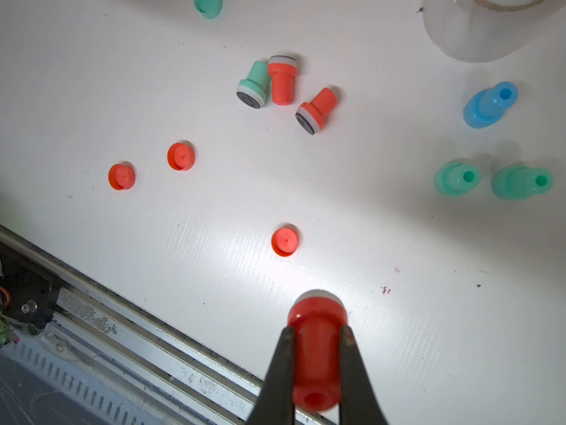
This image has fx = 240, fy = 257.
how far till the fingertips are even with the metal rail at [137, 316]
(A) 12.3 centimeters
(B) 21.9 centimeters
Answer:
(A)
how far sideways is the red stamp at [315, 353] from the tool tip
Give it in cm.
Answer:
left 0.1 centimeters
Does the metal rail at [137, 316] lie on the left-hand or right-hand side of the gripper?
(A) right
(B) left
Answer:
(B)
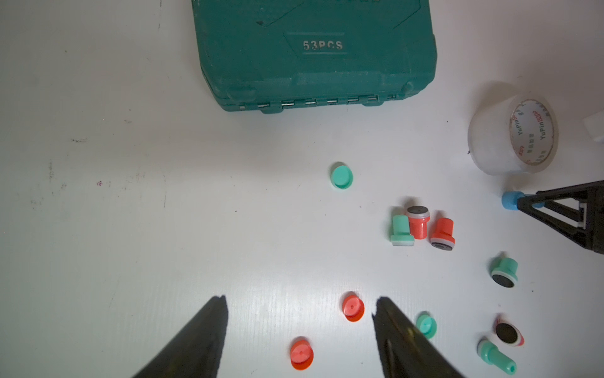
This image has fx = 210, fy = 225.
how far till the fingertips are even with the teal cap at [341, 177]
(A) 58.1 centimeters
(B) 17.2 centimeters
(C) 31.6 centimeters
Answer:
(B)
how far sideways is the red cap at [353, 307] from the tool tip
(A) left 6.2 centimeters
(B) right 6.2 centimeters
Answer:
(B)
Does the teal cap at [341, 177] lie on the left-hand or right-hand side of the gripper?
(A) left
(B) right
Answer:
(B)
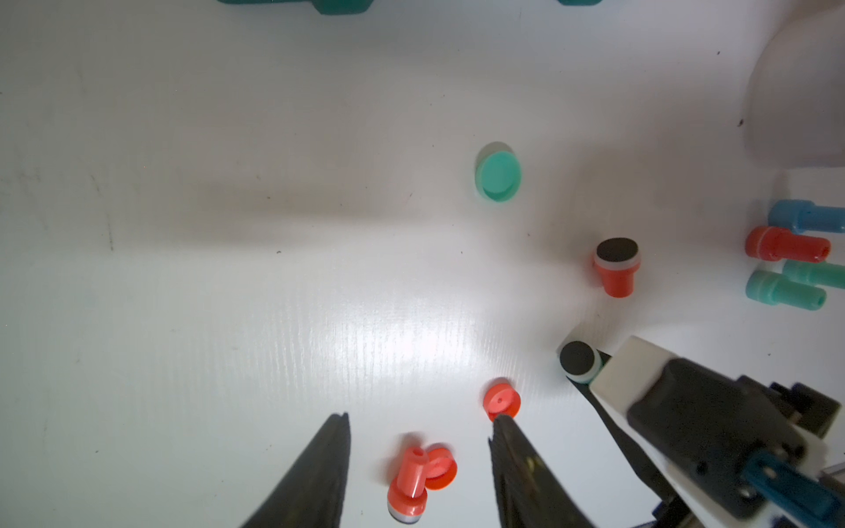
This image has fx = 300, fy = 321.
how far till the fingertips are even with the uncapped orange stamp at [615, 269]
(A) 18.3 centimeters
(B) 6.1 centimeters
(C) 10.6 centimeters
Answer:
(C)
how far sideways is the uncapped orange stamp at [615, 269] from the tool tip
(A) right 12.5 centimeters
(B) left 12.5 centimeters
Answer:
(A)
Does the orange cap at [442, 467] lie on the left-hand or right-hand side of the gripper?
(A) left
(B) right
Answer:
(B)
